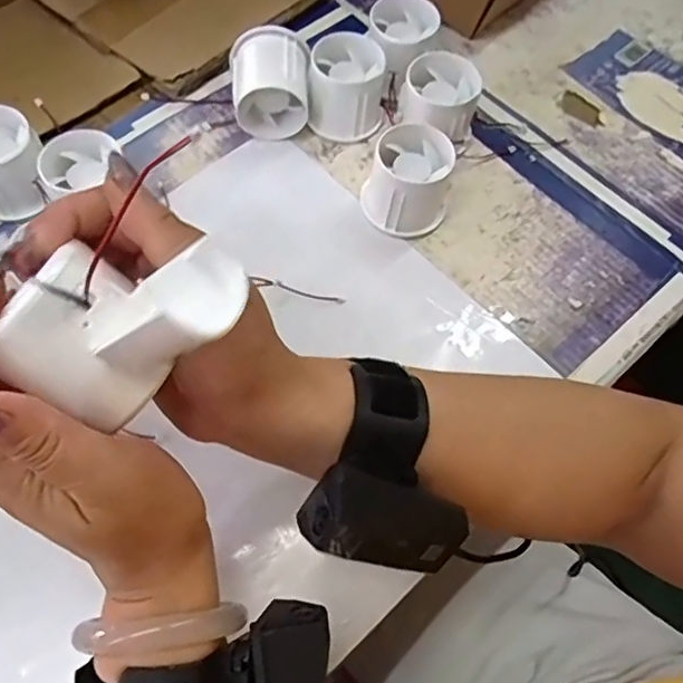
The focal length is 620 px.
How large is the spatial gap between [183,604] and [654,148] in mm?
453

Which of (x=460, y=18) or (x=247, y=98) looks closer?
(x=247, y=98)

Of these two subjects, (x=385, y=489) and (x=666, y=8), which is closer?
(x=385, y=489)

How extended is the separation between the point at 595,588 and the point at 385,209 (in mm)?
314

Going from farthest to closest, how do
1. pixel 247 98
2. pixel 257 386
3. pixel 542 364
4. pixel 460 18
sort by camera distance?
pixel 460 18 > pixel 247 98 > pixel 542 364 > pixel 257 386

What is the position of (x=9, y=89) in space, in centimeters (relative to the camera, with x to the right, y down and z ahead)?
(-25.9, -19.6, 48.3)

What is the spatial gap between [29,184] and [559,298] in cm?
35.0

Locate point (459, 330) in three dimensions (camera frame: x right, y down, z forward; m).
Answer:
(0.074, -0.006, 0.397)

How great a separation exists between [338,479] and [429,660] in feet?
0.920

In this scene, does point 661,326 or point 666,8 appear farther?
point 666,8

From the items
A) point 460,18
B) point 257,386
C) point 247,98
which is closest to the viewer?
point 257,386

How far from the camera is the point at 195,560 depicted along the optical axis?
0.245 meters

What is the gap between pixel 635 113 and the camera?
49.5 cm

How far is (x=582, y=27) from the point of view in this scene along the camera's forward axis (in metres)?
0.548

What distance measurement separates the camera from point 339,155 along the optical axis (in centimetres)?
45.5

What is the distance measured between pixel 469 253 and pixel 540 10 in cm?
27.2

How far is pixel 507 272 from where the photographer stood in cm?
42.1

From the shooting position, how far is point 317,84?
1.428ft

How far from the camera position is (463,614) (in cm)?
45.2

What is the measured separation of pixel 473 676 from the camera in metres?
0.429

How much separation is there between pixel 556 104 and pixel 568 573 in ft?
1.169

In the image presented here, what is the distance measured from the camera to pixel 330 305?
15.73 inches

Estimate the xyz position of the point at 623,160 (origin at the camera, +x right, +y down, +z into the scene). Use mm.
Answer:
(208, -134, 471)
